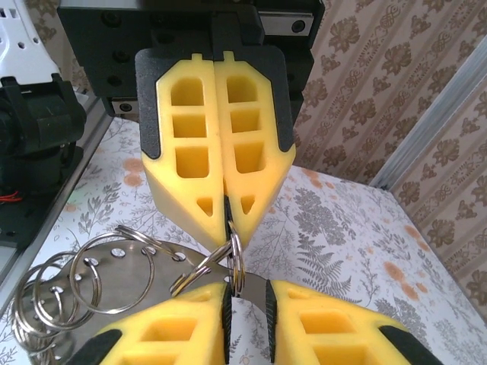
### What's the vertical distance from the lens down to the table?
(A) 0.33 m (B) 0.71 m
(A) 0.33 m

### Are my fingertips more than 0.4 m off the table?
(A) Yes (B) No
(B) No

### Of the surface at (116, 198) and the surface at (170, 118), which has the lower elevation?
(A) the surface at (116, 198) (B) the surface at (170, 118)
(A) the surface at (116, 198)

